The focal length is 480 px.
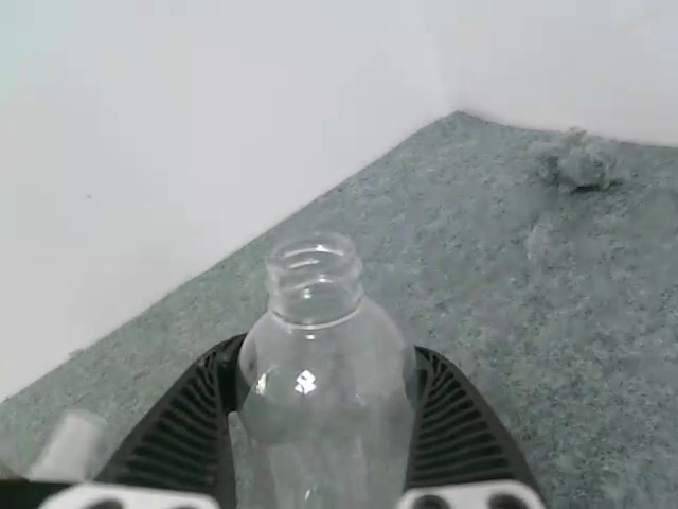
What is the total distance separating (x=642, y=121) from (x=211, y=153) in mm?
428

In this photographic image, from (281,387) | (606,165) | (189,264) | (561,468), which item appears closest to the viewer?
(281,387)

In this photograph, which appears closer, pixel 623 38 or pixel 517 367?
pixel 517 367

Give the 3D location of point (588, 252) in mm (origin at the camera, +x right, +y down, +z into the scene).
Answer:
(180, -2, 360)

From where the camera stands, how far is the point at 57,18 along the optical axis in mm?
395

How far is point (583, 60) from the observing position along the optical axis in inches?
18.62

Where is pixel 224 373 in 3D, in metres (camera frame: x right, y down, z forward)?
(-0.030, 0.028, 0.113)

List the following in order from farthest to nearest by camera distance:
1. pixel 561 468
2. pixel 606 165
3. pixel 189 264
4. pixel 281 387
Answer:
pixel 189 264, pixel 606 165, pixel 561 468, pixel 281 387

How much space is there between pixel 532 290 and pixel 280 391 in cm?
28.4

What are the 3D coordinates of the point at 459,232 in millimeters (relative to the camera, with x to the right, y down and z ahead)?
(100, -20, 433)

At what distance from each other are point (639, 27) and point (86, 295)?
56.7 centimetres

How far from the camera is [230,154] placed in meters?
0.513

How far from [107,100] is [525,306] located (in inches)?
15.69

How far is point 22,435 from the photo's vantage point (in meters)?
0.416

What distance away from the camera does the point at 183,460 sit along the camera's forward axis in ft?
0.280

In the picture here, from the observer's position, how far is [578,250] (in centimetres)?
36.6

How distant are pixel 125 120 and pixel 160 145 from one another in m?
0.038

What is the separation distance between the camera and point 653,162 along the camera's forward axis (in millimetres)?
418

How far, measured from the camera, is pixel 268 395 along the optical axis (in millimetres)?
109

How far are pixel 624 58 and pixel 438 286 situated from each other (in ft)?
0.913

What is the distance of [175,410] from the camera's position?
0.095 m

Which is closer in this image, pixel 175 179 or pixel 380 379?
pixel 380 379
